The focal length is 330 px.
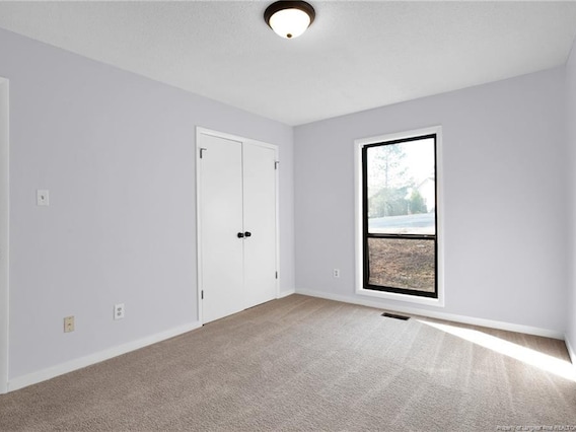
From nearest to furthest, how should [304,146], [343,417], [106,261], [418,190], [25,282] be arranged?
[343,417], [25,282], [106,261], [418,190], [304,146]

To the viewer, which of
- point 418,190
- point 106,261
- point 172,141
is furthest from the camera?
point 418,190

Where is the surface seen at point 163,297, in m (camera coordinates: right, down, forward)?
(-1.23, 0.81, 3.22)

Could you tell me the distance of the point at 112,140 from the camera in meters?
2.84

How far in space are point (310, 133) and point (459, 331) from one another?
122 inches

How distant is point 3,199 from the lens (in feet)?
7.31

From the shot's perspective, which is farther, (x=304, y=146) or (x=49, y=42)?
(x=304, y=146)

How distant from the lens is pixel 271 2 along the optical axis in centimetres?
204

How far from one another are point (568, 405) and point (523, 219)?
1.69m

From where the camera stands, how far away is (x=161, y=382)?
2.35 meters

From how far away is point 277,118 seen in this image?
4.50 m

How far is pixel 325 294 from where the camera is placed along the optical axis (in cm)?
465

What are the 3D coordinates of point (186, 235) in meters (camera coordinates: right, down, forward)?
(-1.07, 0.21, 3.43)

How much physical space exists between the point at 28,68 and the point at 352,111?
3.33 m

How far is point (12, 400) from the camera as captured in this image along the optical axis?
6.98 feet

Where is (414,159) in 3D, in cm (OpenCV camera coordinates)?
(153, -68, 402)

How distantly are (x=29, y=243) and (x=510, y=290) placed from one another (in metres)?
4.22

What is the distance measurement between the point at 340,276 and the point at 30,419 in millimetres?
3448

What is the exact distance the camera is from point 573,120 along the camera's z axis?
2581 millimetres

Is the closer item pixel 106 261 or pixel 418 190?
pixel 106 261

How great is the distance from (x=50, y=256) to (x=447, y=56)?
140 inches

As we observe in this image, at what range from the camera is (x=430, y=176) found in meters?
3.90
